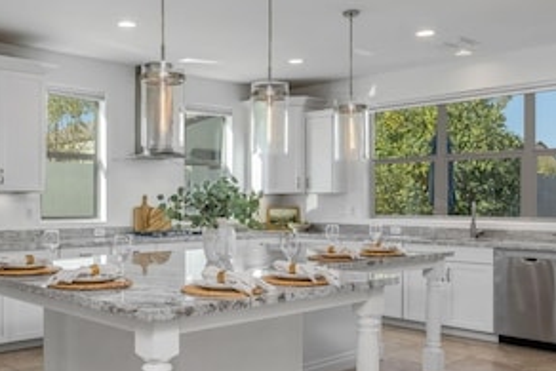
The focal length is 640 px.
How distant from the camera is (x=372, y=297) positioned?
304 centimetres

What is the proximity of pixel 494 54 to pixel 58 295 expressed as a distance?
5.03 metres

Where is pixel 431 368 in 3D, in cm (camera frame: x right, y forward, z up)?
(105, 459, -128)

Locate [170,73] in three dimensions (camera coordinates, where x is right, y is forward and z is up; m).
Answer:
(-0.54, 3.16, 0.56)

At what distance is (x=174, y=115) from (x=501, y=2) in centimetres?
269

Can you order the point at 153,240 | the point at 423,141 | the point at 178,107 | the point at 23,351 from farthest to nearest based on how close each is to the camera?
the point at 423,141, the point at 153,240, the point at 23,351, the point at 178,107

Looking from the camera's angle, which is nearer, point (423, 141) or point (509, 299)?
point (509, 299)

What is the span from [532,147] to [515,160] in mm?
199

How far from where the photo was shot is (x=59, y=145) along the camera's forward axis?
5.96 meters

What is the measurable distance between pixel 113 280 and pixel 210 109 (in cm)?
482

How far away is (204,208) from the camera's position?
6.58 m

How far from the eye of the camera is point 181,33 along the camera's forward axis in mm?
5196

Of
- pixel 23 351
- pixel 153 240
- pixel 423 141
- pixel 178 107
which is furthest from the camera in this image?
pixel 423 141

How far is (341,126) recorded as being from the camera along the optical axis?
4065mm

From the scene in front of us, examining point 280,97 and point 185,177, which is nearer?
point 280,97

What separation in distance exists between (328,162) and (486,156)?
1647 millimetres

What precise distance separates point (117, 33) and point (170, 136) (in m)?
2.29

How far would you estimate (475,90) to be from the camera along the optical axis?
6.41m

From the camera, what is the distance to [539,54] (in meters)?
6.01

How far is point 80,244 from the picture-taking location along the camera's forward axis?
5.40 metres

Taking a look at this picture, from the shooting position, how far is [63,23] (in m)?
4.87

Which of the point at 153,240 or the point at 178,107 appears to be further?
the point at 153,240

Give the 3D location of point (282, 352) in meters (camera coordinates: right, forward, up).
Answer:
(0.02, 3.35, -0.88)
